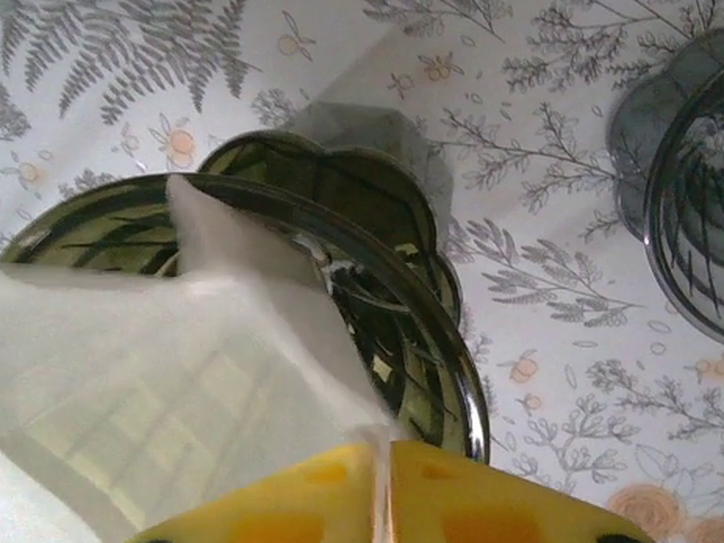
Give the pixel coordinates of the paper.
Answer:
[136, 395]

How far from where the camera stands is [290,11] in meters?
0.250

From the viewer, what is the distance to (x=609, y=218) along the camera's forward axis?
26.5 cm

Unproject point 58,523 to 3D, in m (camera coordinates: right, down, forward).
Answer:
(-0.062, 0.051, 0.128)

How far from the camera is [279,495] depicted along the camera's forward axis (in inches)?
2.96

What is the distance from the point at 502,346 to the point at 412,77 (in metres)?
0.134

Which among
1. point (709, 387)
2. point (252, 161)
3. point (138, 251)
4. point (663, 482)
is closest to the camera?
point (138, 251)

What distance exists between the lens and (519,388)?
0.995 feet

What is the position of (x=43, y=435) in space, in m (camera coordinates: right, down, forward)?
(-0.064, 0.033, 0.126)

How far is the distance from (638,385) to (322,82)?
206 mm

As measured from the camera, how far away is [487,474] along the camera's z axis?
0.259 feet

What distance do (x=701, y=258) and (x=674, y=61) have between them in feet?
0.268

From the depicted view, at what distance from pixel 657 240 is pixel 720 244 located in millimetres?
55

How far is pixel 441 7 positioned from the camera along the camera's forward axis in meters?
0.241

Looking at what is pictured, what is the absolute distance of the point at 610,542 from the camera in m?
0.063

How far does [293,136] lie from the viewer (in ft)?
0.576

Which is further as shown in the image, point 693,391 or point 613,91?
point 693,391

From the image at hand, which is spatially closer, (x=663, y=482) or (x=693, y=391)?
(x=693, y=391)
